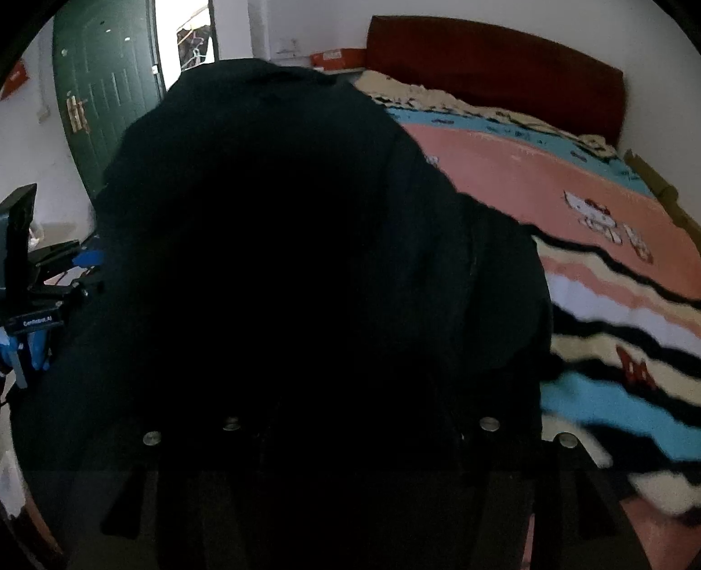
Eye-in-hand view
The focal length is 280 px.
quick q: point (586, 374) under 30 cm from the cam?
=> yes
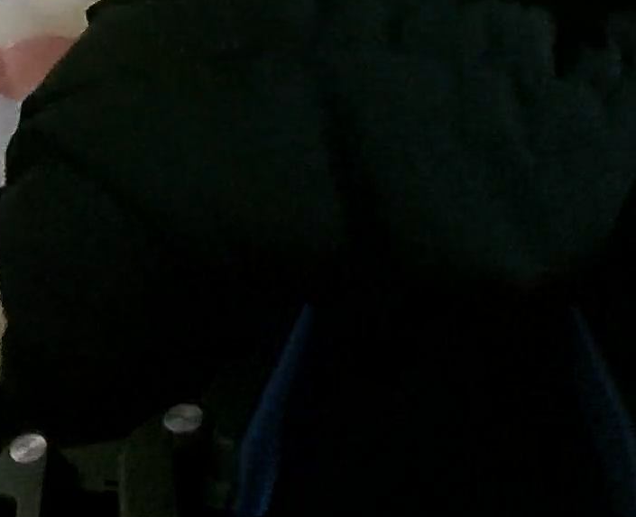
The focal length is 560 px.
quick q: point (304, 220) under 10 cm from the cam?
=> no
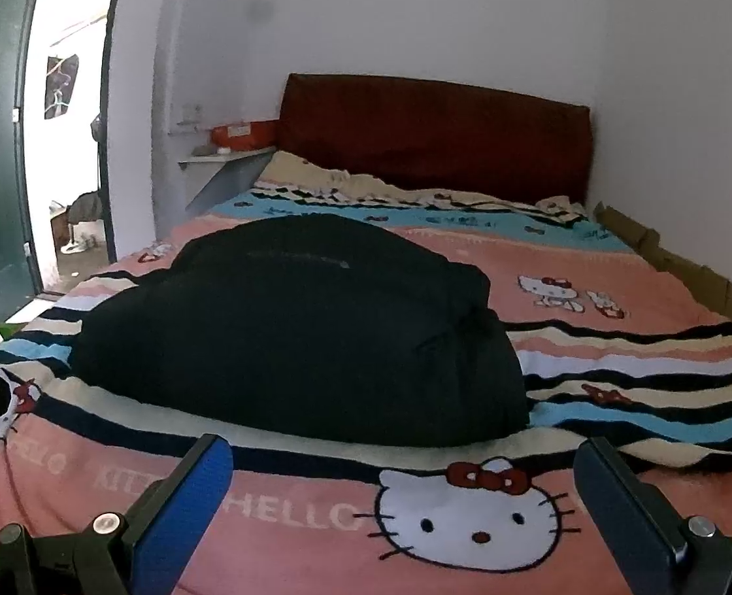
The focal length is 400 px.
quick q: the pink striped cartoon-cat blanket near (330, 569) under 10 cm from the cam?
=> no
